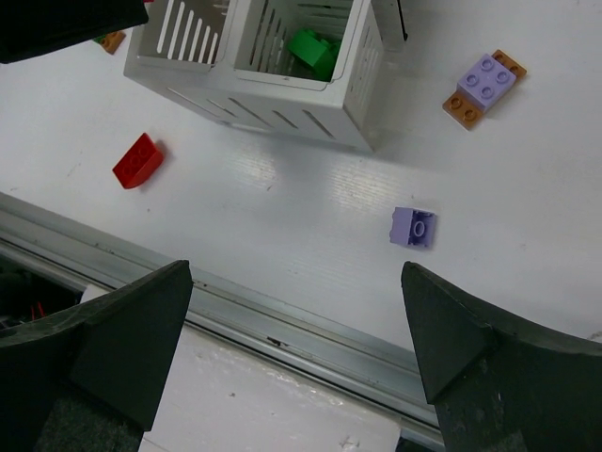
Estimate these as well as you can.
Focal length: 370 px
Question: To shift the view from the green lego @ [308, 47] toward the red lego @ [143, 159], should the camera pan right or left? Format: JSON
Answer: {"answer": "left"}

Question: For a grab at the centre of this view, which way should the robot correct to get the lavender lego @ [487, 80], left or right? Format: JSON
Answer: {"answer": "right"}

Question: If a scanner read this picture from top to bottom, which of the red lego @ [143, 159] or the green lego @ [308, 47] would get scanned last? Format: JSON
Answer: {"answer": "the red lego"}

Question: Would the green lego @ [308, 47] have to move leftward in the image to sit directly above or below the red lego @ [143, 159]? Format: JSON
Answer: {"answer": "yes"}

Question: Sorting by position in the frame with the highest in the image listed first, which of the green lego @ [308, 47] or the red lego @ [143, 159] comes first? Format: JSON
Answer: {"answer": "the green lego"}

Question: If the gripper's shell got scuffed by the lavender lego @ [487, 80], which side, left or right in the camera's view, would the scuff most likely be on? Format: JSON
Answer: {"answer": "right"}

